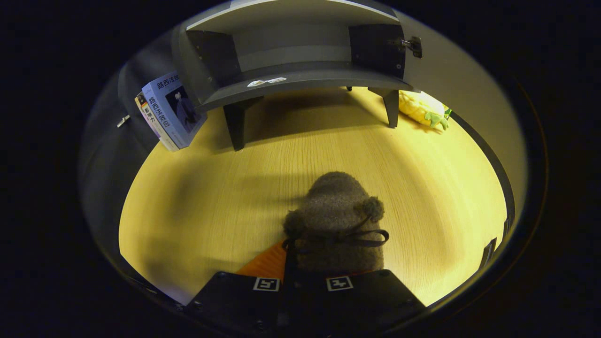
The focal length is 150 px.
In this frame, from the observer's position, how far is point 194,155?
0.891ft

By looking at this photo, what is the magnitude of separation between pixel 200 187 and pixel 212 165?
0.05 meters

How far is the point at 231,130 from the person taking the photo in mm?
239

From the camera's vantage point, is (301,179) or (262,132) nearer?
(301,179)

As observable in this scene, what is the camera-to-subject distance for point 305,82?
0.537 feet

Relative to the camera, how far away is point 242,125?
246 mm

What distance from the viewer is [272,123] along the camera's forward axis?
304 millimetres

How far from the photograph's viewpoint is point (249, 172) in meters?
0.23

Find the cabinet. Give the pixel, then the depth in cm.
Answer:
[291, 75], 19.1 cm

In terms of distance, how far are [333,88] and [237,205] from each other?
18.33 inches

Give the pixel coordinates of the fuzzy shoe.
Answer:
[335, 220]

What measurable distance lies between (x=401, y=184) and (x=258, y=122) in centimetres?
31.1

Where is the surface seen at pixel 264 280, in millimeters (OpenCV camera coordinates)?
(-22, 65, 61)

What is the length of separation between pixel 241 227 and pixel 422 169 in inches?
11.77

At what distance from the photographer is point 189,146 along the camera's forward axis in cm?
29.7

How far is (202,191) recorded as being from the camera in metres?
0.21

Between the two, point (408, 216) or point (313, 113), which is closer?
point (408, 216)

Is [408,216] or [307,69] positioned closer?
[408,216]

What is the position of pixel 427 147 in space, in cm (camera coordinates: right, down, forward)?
(25.8, -6.7, 24.1)
